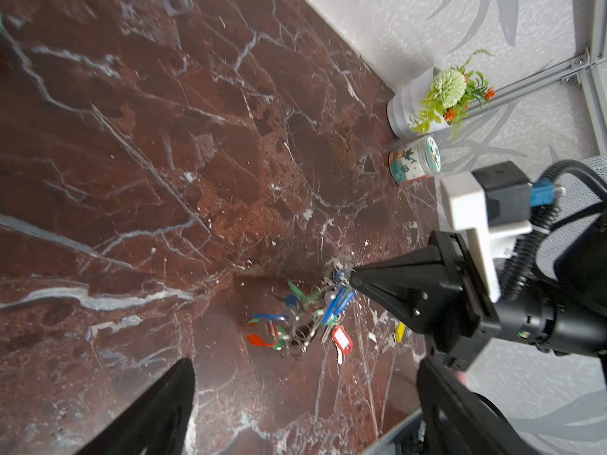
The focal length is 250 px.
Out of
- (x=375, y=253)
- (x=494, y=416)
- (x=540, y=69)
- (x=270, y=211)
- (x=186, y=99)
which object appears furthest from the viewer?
(x=540, y=69)

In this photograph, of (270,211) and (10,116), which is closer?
(10,116)

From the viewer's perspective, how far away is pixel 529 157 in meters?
0.695

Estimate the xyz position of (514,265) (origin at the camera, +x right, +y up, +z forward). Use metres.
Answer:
(0.153, -0.025, 0.183)

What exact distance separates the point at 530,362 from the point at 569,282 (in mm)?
649

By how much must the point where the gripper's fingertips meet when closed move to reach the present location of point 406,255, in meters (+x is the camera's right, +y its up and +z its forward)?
(0.094, 0.026, 0.139)

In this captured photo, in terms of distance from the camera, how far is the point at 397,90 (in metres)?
0.674

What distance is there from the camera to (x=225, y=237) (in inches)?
11.40

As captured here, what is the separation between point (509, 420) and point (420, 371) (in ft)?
2.813

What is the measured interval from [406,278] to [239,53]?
0.331 m

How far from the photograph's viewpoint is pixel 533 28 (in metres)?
0.562

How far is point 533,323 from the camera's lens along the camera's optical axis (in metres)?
0.198

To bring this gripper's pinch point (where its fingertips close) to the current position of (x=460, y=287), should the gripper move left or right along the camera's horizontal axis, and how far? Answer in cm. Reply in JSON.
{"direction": "right", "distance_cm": 12.2}

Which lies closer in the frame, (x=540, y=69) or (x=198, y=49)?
(x=198, y=49)

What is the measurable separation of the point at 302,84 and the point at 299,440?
0.480 meters

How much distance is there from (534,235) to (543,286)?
0.071m

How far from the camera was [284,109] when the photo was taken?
0.383m

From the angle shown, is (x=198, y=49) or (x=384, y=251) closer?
(x=198, y=49)

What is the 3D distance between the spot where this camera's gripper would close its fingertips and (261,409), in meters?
0.247

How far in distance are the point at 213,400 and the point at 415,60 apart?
76.8 cm

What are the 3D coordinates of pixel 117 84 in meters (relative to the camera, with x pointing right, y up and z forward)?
(-0.171, 0.123, 0.237)

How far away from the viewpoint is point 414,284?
0.698 feet

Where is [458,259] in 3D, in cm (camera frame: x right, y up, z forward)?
(13.4, -2.6, 22.0)

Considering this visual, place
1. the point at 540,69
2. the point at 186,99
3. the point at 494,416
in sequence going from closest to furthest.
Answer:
the point at 494,416
the point at 186,99
the point at 540,69

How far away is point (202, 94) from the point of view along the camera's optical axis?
0.967ft

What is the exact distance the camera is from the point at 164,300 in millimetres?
239

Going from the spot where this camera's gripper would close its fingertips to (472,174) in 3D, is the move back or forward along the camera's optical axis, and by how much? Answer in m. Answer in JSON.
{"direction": "forward", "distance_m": 0.080}
